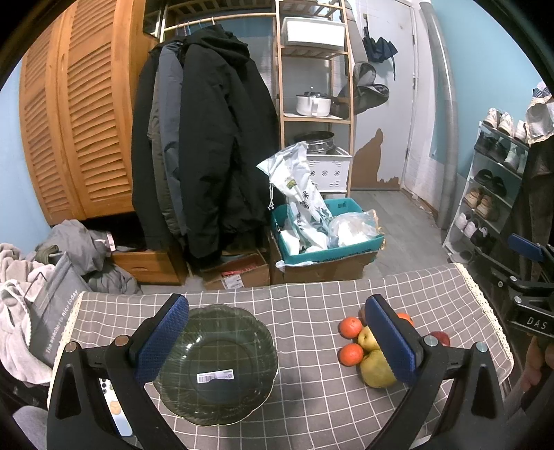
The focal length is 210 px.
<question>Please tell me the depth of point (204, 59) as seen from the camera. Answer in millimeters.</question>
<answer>Around 430 millimeters.</answer>
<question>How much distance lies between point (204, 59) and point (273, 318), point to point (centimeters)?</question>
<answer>Around 70.0 centimeters.</answer>
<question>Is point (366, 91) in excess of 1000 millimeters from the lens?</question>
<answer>Nope.</answer>
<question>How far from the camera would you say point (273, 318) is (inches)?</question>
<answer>Around 16.1 inches.</answer>
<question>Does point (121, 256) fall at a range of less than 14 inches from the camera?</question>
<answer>Nope.</answer>
